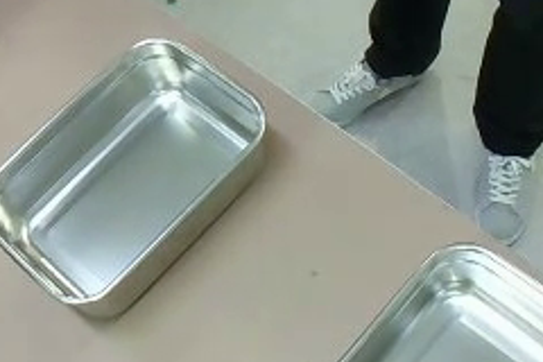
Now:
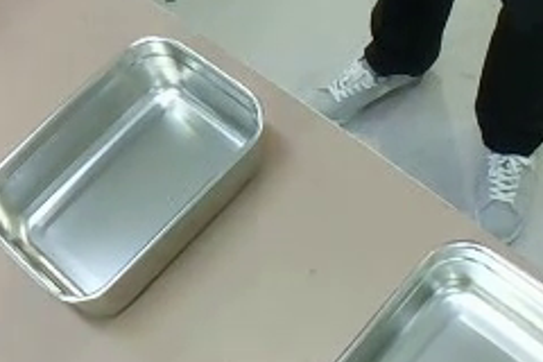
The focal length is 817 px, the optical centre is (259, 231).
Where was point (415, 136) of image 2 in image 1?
[415, 138]
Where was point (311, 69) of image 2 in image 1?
[311, 70]
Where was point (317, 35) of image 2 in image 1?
[318, 36]
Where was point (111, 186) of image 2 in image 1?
[113, 188]
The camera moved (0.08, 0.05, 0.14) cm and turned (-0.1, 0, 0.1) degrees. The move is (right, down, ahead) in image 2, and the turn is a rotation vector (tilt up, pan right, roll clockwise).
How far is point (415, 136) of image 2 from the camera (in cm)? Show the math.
In image 1: (415, 138)
Lens distortion: small
Without the rotation = (415, 138) rotated by (0.1, 0, -0.1) degrees = (415, 136)
Disparity in x = 415 - 415 = 0 px, too small to triangulate
Estimated depth ≈ 161.3 cm
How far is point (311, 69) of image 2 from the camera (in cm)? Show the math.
In image 1: (311, 70)
Lens distortion: small
Without the rotation = (311, 70) rotated by (0.1, 0, -0.1) degrees = (311, 68)
Disparity in y = 68 - 69 = -1 px, too small to triangulate
Estimated depth ≈ 173.9 cm
